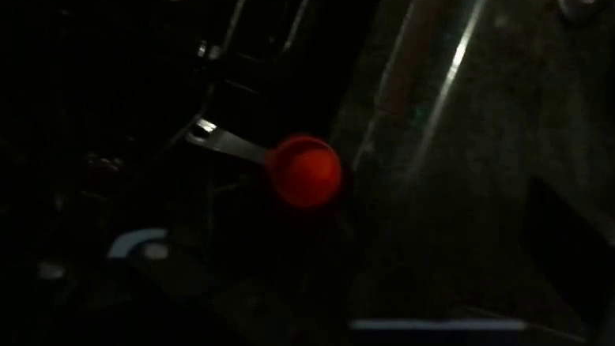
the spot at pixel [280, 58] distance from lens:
42.2 cm
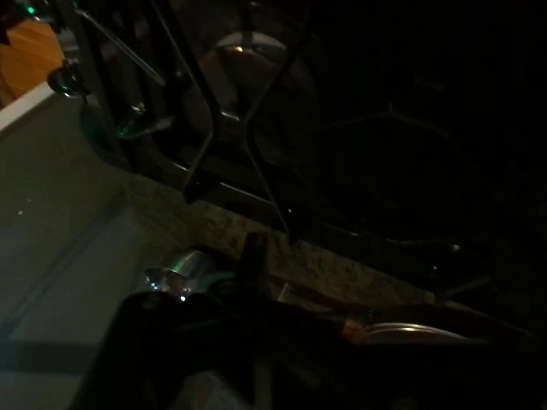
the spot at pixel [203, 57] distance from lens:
28.8 cm
